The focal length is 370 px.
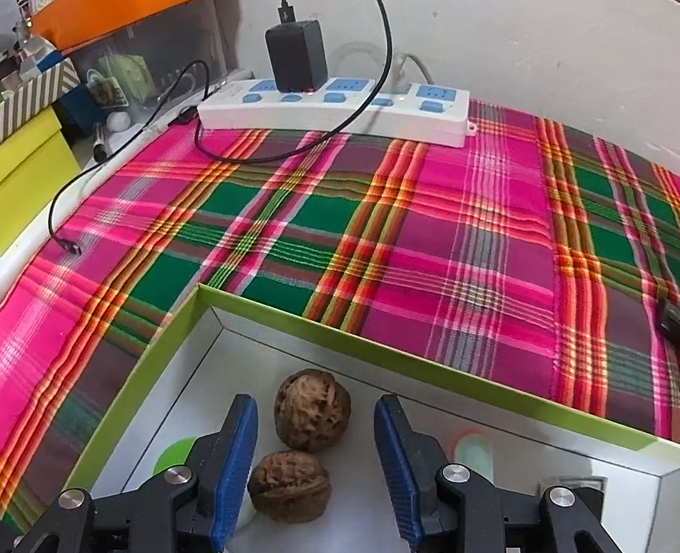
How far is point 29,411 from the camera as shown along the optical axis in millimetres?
149

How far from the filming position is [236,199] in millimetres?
245

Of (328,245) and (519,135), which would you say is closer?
(328,245)

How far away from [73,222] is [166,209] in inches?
4.21

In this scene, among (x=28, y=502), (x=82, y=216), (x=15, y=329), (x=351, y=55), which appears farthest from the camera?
(x=351, y=55)

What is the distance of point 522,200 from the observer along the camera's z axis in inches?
8.88

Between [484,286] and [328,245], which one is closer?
[484,286]

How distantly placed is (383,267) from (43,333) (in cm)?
22.7

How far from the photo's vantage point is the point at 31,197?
0.28 metres

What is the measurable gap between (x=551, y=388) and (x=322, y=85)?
1.005 ft

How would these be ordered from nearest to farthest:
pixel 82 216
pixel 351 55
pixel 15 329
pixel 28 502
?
pixel 28 502
pixel 15 329
pixel 82 216
pixel 351 55

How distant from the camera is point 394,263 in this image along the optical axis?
0.19m

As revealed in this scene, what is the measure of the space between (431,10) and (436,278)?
335 millimetres

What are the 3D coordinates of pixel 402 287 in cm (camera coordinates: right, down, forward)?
(3.2, 0.5, 18.4)

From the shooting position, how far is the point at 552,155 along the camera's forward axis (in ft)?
0.87

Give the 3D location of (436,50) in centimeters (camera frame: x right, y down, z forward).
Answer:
(11.5, -26.3, 35.4)

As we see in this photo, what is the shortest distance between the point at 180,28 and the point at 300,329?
0.44m

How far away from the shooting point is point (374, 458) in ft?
0.43

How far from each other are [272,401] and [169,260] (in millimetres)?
121

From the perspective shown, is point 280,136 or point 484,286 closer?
point 484,286

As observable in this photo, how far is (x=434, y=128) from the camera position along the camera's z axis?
0.26 m

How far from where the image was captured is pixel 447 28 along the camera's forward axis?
0.33 m

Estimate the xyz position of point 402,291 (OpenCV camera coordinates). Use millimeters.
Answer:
(32, 7, 182)
